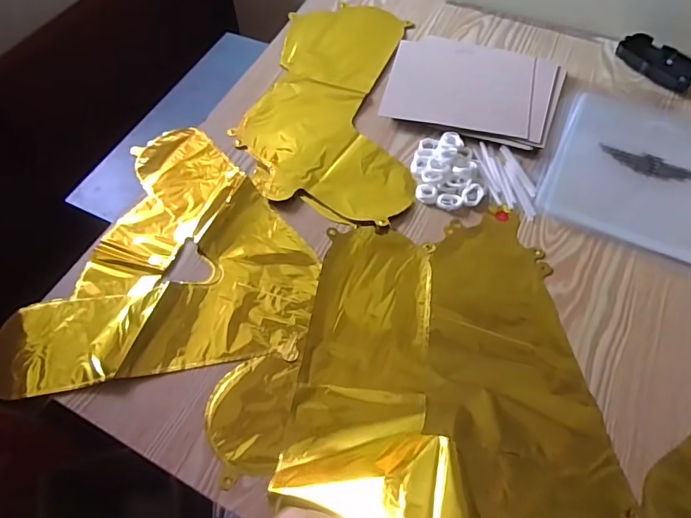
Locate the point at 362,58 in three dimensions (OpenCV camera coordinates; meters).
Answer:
(0.023, -0.307, 0.743)

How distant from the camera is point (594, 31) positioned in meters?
0.785

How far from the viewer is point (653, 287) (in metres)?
0.539

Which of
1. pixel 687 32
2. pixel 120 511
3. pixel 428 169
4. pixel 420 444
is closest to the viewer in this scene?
pixel 420 444

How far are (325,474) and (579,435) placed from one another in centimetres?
23.7

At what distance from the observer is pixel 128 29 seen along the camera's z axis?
1.097 m

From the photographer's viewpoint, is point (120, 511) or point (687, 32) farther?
point (120, 511)

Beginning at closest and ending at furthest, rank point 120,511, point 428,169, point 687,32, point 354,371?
1. point 354,371
2. point 428,169
3. point 687,32
4. point 120,511

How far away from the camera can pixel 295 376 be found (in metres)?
0.478

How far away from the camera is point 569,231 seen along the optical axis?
577 mm

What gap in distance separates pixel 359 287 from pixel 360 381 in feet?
0.344

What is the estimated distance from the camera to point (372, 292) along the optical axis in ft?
1.746

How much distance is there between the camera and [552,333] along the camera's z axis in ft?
1.677

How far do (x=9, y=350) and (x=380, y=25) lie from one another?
2.269ft

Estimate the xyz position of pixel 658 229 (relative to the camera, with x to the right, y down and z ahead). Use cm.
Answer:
(35.3, -3.3, 57.6)

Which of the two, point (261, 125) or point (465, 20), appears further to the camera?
point (465, 20)

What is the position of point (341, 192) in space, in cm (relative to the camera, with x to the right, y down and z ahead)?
(-0.6, -8.2, 60.2)

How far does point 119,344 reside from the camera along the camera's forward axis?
48.8 cm

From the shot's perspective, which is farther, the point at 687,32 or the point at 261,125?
the point at 687,32

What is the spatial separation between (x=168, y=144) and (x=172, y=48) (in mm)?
736

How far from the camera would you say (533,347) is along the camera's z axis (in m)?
0.504

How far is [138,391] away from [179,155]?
0.323m

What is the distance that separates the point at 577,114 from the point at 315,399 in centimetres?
50.9
